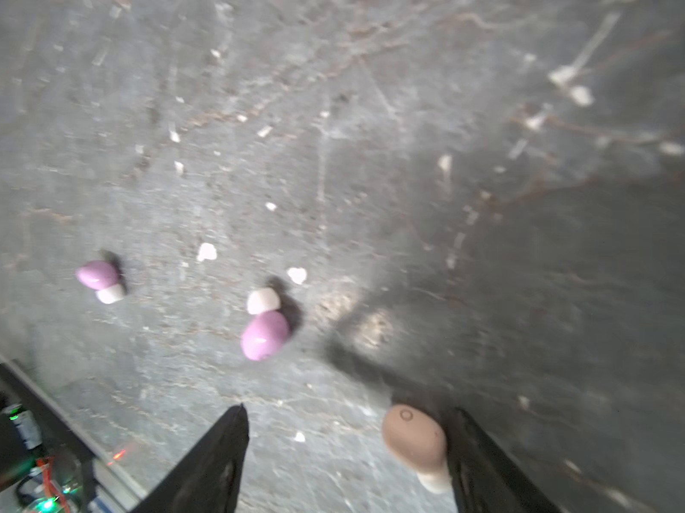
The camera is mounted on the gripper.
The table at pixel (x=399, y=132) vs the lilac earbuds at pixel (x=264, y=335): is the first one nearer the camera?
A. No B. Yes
B
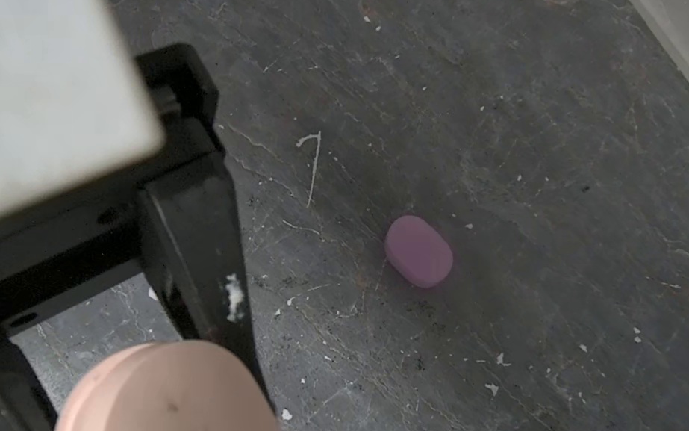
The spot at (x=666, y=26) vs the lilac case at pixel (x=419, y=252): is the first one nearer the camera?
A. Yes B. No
B
